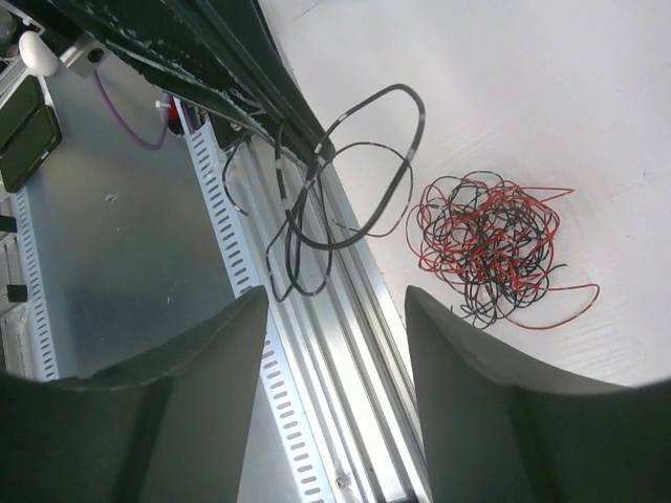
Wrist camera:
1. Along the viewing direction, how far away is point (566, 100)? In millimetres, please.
340 mm.
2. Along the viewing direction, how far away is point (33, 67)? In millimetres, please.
653 mm.
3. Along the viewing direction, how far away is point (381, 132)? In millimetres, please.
411 mm.
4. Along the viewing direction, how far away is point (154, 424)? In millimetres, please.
62 mm.
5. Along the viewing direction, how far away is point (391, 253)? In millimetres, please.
391 mm.
